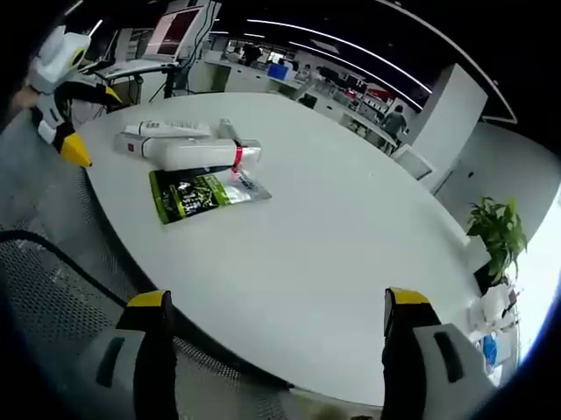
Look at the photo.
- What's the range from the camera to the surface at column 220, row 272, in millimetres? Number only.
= 171
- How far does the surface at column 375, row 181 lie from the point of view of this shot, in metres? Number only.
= 0.511
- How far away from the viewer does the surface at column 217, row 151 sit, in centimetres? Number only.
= 26.4
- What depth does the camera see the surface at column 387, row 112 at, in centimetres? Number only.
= 379.6
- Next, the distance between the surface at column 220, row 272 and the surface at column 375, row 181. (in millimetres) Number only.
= 517
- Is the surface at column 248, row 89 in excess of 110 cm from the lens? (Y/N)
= Y
